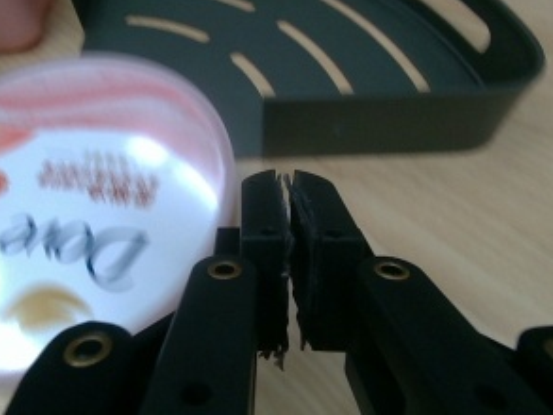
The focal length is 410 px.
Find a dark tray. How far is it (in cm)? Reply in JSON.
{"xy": [374, 112], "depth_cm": 16.8}
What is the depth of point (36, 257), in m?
0.11
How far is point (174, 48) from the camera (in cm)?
23.8
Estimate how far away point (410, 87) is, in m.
0.21
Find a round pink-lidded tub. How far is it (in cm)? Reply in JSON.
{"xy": [42, 206], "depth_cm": 11.6}
